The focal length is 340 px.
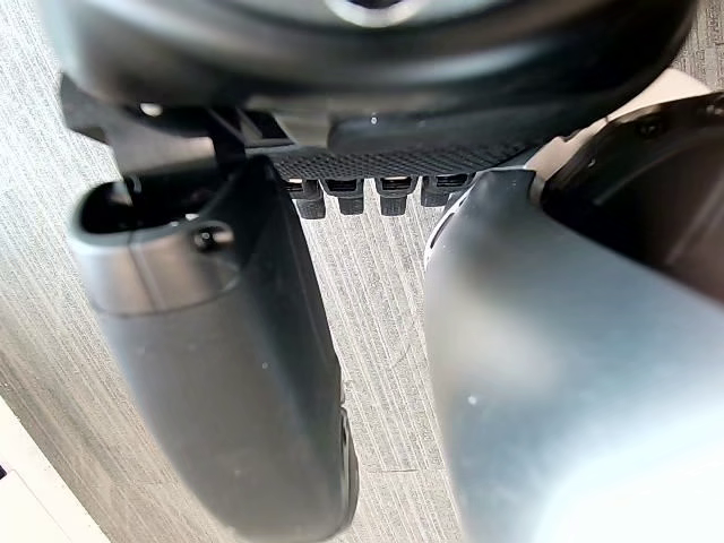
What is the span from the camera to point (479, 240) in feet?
0.280

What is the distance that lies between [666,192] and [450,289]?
52 mm

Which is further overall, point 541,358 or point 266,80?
point 541,358

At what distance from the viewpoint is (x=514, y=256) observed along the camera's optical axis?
0.259ft

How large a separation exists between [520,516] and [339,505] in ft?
0.118

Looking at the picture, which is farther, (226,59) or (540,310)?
(540,310)

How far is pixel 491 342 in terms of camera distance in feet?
0.234

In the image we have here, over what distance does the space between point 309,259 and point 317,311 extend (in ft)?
0.042

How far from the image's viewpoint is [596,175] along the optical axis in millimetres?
78

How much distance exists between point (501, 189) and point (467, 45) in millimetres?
56

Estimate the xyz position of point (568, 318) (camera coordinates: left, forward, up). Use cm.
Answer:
(-3.9, 6.7, -0.8)

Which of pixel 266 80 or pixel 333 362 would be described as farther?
pixel 333 362

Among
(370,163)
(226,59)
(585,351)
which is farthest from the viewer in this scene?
(370,163)

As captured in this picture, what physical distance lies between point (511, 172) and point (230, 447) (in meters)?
0.090

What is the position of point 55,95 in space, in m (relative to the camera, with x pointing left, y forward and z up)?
(0.679, 0.724, 0.395)

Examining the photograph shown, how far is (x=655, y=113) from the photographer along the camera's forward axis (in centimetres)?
7.7

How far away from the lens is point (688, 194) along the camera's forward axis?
2.90 inches

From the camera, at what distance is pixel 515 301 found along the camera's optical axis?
0.071m

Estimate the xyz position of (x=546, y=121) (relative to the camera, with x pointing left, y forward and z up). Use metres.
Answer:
(-0.027, 0.052, 0.024)

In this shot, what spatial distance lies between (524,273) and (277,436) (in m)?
0.059

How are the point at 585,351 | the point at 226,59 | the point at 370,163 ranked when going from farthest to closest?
the point at 370,163
the point at 585,351
the point at 226,59

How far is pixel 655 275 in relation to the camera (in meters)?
0.063

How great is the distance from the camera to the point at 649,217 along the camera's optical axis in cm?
7.6
